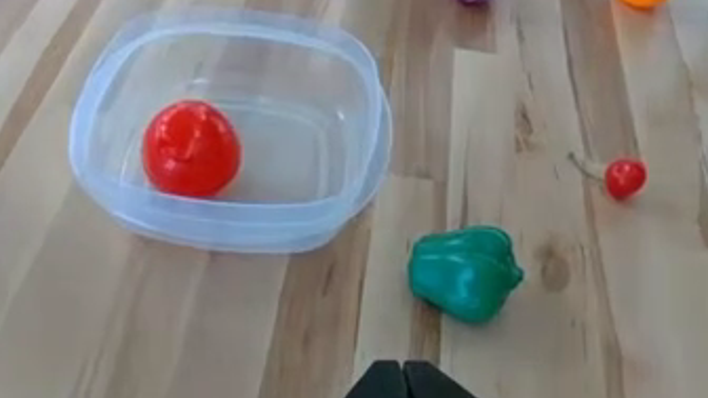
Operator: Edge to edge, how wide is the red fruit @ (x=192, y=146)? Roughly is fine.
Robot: I'd put it at 5 cm.
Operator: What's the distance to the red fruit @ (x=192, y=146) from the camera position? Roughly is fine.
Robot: Close to 37 cm.
